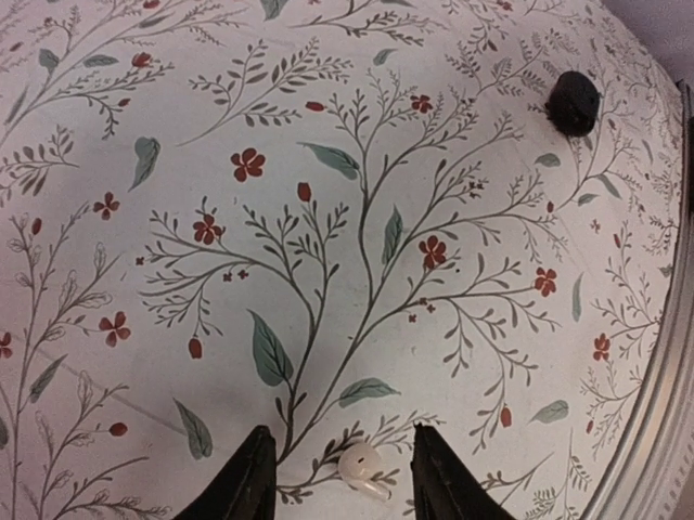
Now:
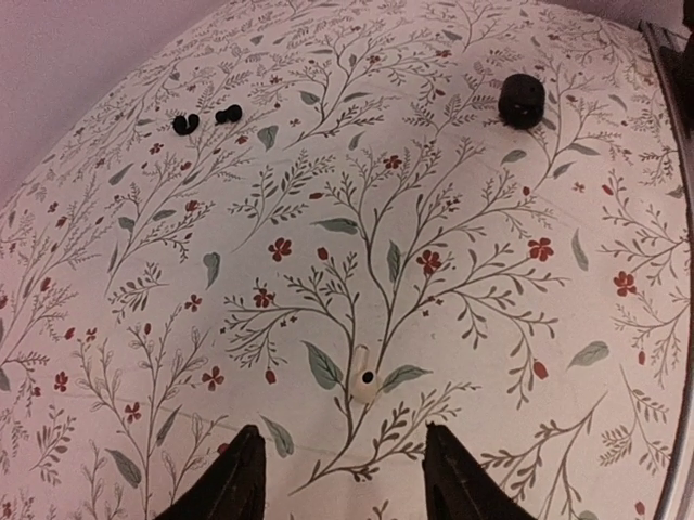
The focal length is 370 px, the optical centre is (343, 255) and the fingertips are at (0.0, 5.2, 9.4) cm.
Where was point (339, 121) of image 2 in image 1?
[370, 23]
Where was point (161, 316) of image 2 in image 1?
[57, 213]
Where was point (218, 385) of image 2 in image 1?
[121, 340]
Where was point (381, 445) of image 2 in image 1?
[321, 468]
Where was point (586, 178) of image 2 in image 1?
[603, 218]
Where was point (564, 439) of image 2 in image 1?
[503, 491]
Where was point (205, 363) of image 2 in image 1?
[107, 303]
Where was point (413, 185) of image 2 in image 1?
[438, 144]
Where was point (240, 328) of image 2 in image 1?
[165, 265]
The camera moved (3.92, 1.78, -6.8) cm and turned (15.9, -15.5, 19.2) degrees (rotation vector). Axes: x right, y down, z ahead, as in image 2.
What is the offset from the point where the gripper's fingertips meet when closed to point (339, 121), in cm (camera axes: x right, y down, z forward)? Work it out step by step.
In image 1: (370, 23)
Lens distortion: too large to triangulate
Estimated depth ≈ 30.2 cm
Right of the camera ≈ -0.3 cm
Down from the camera ≈ -11.4 cm
From the fingertips = (right, down, depth) - fingertips = (-0.3, -11.4, 30.2) - (0.0, 5.2, 9.4) = (-0.3, -16.6, 20.8) cm
Would closing now pinch that exact spot? no
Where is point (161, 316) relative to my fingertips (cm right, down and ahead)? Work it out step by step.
In image 1: (57, 213)
Lens distortion: large, but it has little effect on this depth
Corrected for the turn = (57, 213) rotated by (-15.9, 15.5, -19.2) degrees = (202, 385)
Disparity in y = 385 - 316 = 69 px
Pixels from centre = 385 - 255 = 130 px
Depth = (focal length · move down - pixels from centre · move ahead) / disparity = (370 · 1.78 - 130 · (-6.8)) / 69 = (658.6 - (-884)) / 69 = 1542.6 / 69 = 22.4 cm
Right of the camera ≈ -12.2 cm
Down from the camera ≈ 4.1 cm
From the fingertips = (right, down, depth) - fingertips = (-12.2, 4.1, 22.4) - (0.0, 5.2, 9.4) = (-12.2, -1.1, 13.0) cm
Would closing now pinch that exact spot? no
